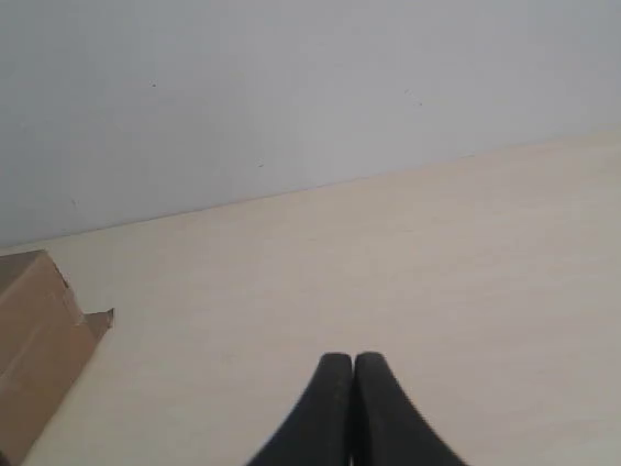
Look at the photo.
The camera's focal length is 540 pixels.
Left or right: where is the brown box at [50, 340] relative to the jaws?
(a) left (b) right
a
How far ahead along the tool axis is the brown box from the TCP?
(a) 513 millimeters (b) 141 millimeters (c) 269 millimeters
c
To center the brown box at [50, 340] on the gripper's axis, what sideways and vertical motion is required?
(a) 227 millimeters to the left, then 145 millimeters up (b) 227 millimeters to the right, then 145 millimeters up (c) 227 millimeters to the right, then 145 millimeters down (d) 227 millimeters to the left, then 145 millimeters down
d
